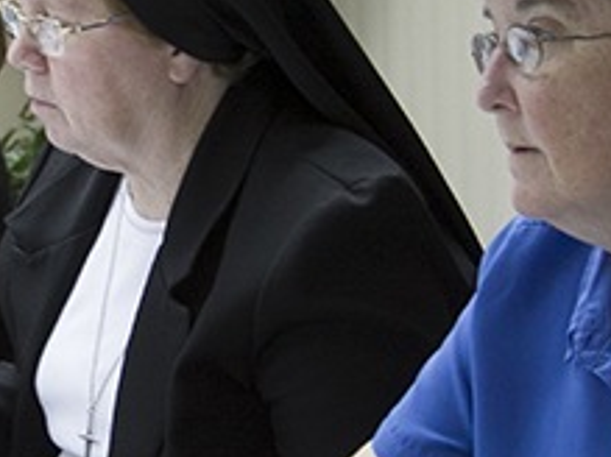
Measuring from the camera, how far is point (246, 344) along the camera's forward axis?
427 centimetres

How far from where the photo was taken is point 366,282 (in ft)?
13.8

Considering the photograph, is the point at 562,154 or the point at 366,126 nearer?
the point at 562,154

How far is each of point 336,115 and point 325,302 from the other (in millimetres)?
314

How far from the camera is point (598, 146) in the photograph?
332cm

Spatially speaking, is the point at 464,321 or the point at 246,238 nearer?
the point at 464,321

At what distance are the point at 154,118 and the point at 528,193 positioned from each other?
121 cm

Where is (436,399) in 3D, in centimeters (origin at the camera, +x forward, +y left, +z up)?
(362, -11, -14)

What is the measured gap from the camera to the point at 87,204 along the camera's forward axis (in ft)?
16.0

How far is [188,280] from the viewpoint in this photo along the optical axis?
441 cm

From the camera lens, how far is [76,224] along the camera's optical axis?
486 centimetres

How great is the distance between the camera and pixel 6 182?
582 cm

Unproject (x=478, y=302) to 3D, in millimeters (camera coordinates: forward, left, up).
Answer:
(3594, -141, -61)

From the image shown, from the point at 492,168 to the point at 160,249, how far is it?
5.60 m

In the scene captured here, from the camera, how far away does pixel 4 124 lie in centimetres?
1152

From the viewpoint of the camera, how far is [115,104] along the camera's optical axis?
4516 mm

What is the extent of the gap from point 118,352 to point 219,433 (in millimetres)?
287

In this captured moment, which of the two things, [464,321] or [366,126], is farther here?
[366,126]

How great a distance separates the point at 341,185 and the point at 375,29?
20.7ft

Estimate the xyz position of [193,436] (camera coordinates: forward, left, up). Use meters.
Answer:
(4.35, 0.11, -0.21)

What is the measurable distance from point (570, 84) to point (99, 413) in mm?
1384
